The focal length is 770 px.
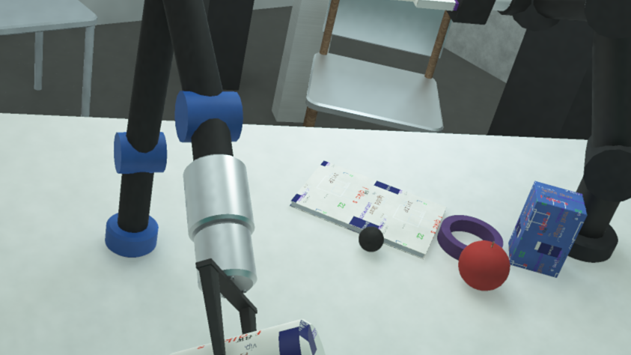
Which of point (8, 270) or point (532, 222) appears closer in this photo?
point (8, 270)

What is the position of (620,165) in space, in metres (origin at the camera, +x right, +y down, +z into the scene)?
(0.482, -0.018, 1.210)

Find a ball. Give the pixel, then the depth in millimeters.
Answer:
(370, 239), 1171 millimeters

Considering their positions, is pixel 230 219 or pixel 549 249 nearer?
pixel 230 219

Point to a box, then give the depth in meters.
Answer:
[546,229], 1.201 meters

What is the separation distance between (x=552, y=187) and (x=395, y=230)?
25.9cm

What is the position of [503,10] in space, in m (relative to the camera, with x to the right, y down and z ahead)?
(0.327, -0.291, 1.332)

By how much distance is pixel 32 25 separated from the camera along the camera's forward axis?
2.399m

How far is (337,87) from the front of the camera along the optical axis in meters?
2.475

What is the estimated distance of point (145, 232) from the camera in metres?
1.066

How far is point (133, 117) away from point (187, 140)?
0.184 metres

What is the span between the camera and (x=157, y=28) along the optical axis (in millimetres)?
870

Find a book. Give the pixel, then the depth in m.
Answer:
(370, 207), 1.283 m

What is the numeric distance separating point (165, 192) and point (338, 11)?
5.045 ft

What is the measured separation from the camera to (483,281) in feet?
3.724

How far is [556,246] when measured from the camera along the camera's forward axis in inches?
47.76

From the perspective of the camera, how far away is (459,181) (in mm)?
1442

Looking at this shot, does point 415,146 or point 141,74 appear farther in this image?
point 415,146

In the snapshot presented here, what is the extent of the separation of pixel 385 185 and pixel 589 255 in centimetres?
36.4

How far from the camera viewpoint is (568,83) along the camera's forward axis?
231.7 centimetres
